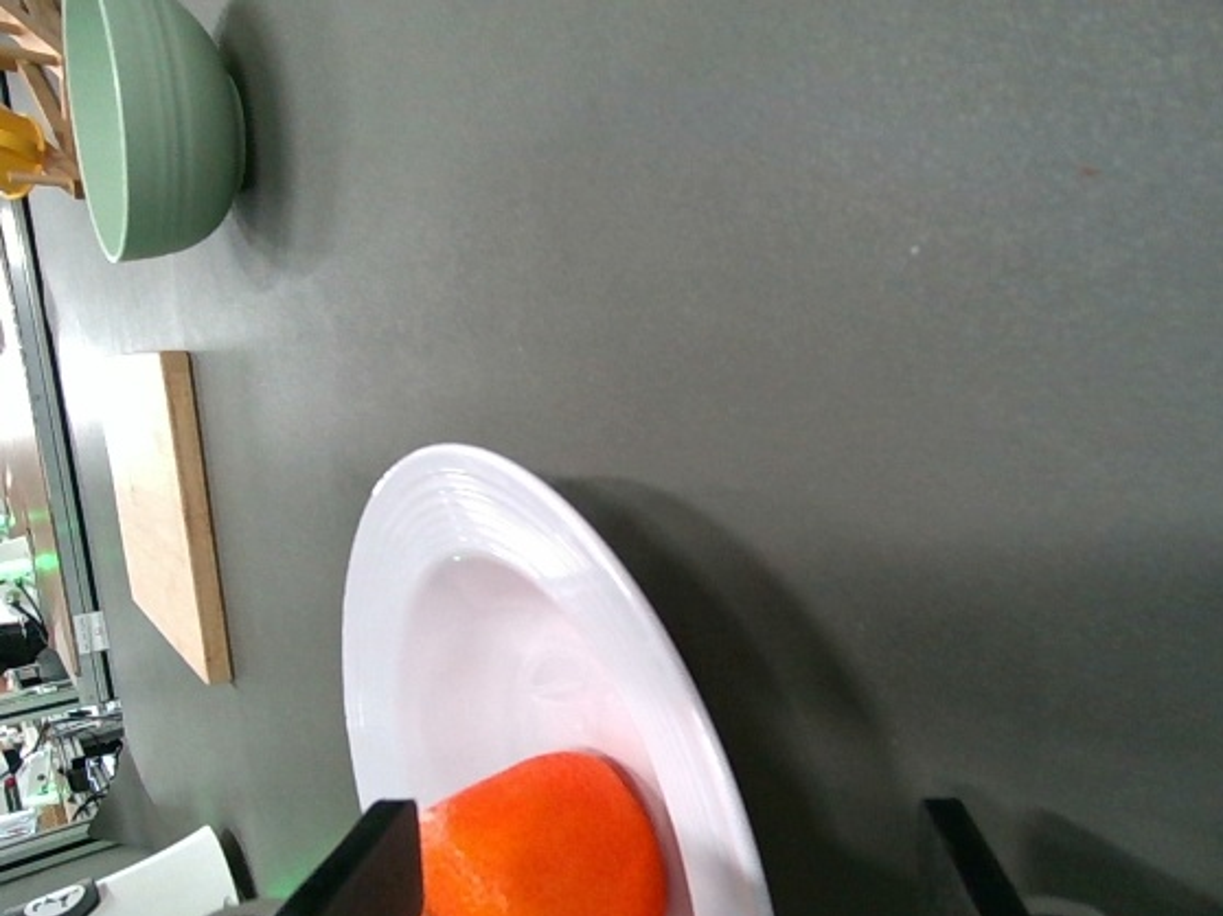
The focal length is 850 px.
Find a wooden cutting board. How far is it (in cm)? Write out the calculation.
Position in the image: (154, 426)
Edge pixels: (142, 353), (182, 655)
Size in the image = √((182 - 142)² + (655 - 353)²) = 305 px
Actual size ≈ 23.4 cm
Depth = focal length × actual size / size in the image = 850 × 23.4 / 305 = 65.2 cm
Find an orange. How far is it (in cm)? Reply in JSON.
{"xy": [542, 855], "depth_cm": 20.3}
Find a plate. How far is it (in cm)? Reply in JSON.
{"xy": [505, 645], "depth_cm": 26.1}
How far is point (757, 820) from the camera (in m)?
0.205
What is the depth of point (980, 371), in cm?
14.5
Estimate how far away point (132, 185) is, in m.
0.368
